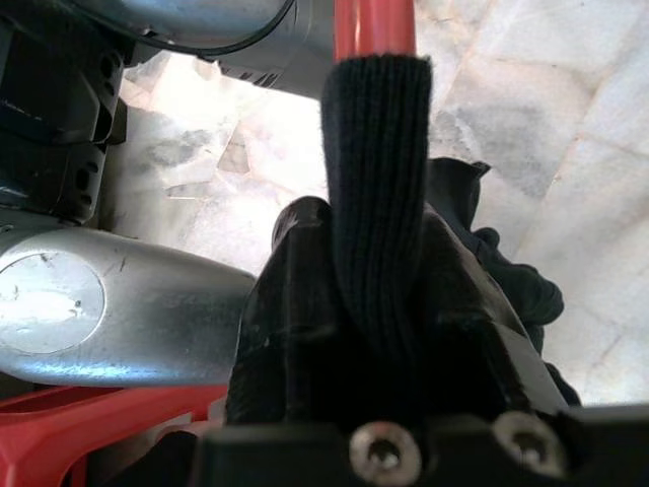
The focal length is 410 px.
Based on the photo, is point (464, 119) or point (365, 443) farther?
point (464, 119)

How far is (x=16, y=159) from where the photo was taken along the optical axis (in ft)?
0.74

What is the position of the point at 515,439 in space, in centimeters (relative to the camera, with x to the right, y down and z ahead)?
(2.8, 3.0, 6.0)

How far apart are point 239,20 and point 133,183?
961 mm

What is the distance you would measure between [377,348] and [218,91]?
1.12 meters

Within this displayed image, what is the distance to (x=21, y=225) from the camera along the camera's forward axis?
0.753ft

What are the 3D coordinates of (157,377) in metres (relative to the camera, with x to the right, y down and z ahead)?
(-0.101, 0.085, 0.248)

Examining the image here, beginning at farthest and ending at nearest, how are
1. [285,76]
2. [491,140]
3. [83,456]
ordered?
[491,140]
[83,456]
[285,76]

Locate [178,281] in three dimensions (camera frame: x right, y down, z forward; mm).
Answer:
(-91, 27, 255)

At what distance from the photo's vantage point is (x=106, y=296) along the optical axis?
23.0 centimetres

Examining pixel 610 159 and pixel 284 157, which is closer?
pixel 610 159

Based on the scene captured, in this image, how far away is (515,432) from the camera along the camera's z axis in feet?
0.20

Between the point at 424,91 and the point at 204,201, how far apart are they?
3.294 feet

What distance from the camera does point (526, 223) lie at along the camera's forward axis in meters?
0.73

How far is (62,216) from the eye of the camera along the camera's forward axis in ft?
0.83

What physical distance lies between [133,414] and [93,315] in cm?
55.1

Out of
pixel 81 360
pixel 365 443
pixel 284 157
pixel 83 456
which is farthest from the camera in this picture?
pixel 284 157

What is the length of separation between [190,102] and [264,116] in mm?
250

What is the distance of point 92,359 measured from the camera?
22.6 centimetres

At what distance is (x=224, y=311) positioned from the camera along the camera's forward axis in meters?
0.27

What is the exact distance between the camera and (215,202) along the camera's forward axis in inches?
39.39

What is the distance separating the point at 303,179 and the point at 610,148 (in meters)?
0.58

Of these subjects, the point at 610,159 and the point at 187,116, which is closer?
the point at 610,159
